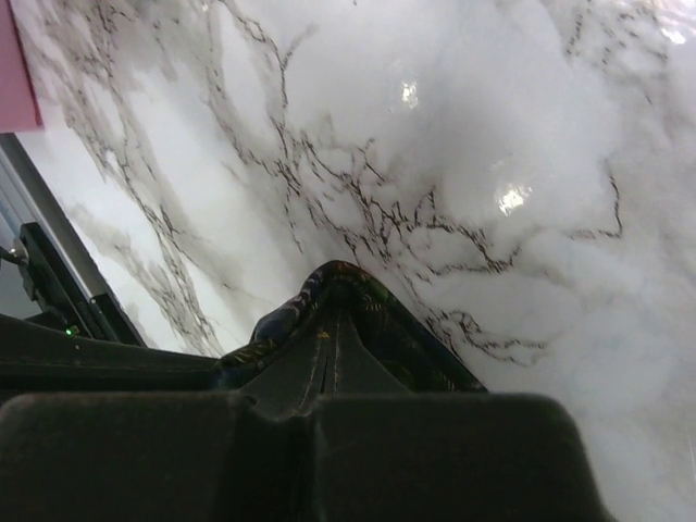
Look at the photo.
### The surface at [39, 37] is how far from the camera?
24.1 cm

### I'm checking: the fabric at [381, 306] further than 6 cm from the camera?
yes

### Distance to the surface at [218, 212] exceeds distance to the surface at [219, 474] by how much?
15.3 cm

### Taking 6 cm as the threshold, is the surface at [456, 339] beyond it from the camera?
yes

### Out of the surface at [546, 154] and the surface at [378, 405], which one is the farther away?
the surface at [546, 154]

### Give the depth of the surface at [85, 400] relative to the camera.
3.3 cm

